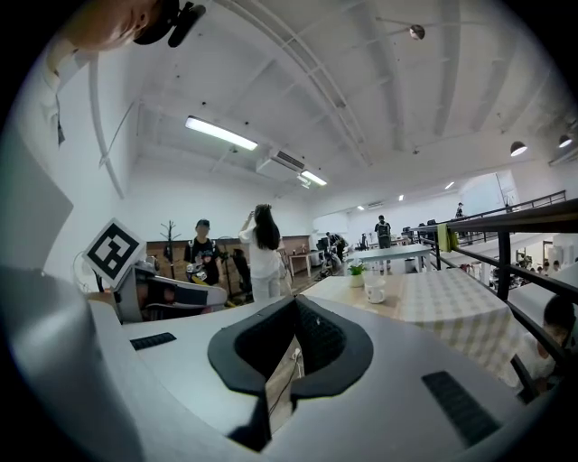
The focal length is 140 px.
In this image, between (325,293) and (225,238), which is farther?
(225,238)

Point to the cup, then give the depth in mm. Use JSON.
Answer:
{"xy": [374, 290], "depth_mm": 521}

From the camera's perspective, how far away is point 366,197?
4268mm

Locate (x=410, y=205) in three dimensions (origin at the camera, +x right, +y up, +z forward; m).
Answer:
(4.700, 1.024, 4.499)

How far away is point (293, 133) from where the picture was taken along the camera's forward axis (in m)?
2.607

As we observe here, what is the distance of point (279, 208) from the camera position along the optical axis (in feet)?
14.517

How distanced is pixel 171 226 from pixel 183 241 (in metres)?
0.449

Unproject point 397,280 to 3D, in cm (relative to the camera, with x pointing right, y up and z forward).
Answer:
(65.1, -31.3, 71.1)

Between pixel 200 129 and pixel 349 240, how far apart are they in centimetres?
644.9

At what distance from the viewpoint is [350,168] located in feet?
14.010

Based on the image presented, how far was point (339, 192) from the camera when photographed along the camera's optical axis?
4.835 m

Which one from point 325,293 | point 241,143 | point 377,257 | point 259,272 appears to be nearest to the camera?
point 325,293

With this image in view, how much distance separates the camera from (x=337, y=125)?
7.835ft

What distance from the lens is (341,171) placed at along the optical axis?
14.574 feet

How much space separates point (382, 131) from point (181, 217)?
5.083 m

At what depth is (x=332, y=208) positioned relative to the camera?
504.6 centimetres

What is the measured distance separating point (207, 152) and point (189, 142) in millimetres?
443

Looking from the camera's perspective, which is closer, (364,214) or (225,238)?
(225,238)
